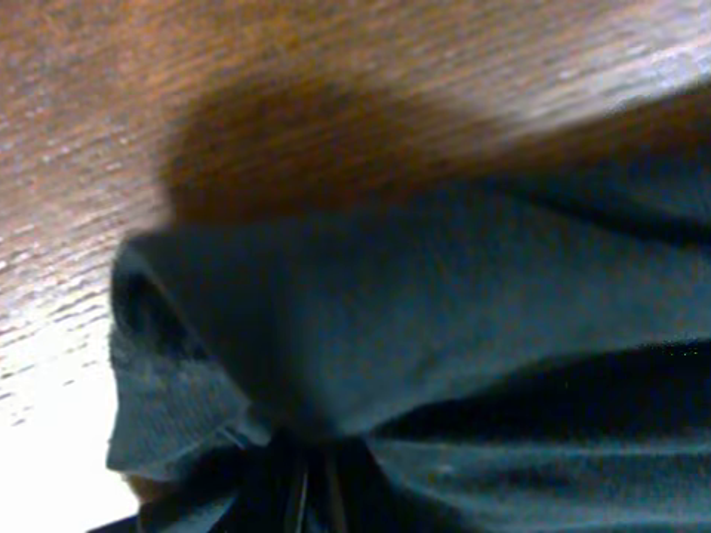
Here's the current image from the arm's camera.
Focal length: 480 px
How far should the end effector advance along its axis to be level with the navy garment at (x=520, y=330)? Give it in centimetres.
Roughly 0.7 centimetres
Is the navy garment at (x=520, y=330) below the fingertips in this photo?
No
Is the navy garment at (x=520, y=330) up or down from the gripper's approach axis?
Up
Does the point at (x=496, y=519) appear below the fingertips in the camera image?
Yes
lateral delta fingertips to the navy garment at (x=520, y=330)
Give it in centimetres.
Right: 4.0 centimetres
